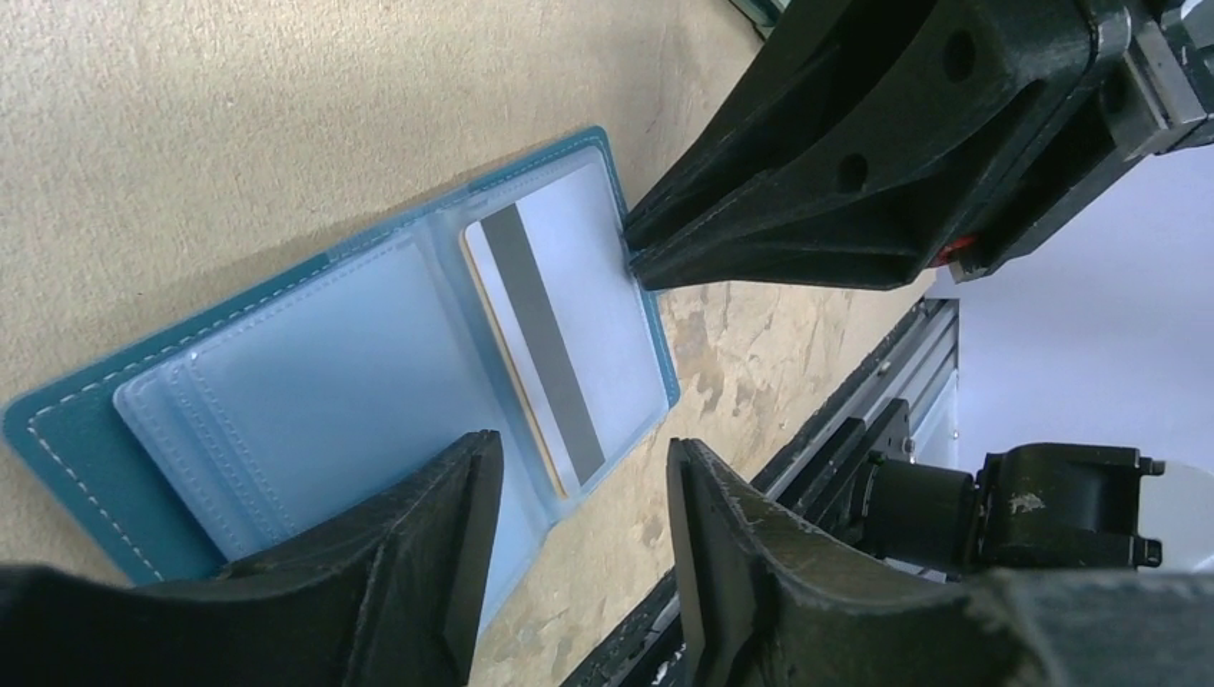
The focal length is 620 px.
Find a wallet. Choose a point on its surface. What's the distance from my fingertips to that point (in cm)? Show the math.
Where the fingertips would meet: at (584, 448), depth ≈ 14.8 cm
Wallet: at (465, 322), depth ≈ 15.4 cm
Ahead = object depth − fingertip depth = 15.4 − 14.8 = 0.6 cm
Right of the fingertips ≈ -3.0 cm
Down from the fingertips ≈ -3.0 cm
Distance = √(ahead² + right² + down²) = √(0.6² + (-3.0)² + (-3.0)²) = 4.3 cm
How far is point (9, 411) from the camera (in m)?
0.095
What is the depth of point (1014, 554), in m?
0.318
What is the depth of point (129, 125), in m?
0.106
